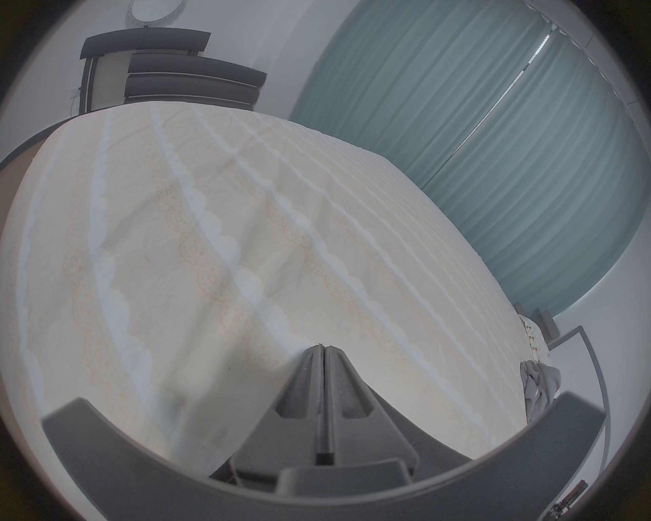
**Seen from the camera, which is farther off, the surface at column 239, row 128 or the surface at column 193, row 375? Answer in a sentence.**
Between the surface at column 239, row 128 and the surface at column 193, row 375, the more distant from the lens is the surface at column 239, row 128.

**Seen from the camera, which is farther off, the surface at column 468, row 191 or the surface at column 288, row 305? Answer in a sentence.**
Between the surface at column 468, row 191 and the surface at column 288, row 305, the more distant from the lens is the surface at column 468, row 191.

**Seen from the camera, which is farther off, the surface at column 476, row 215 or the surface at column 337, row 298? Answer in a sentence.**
Between the surface at column 476, row 215 and the surface at column 337, row 298, the more distant from the lens is the surface at column 476, row 215.

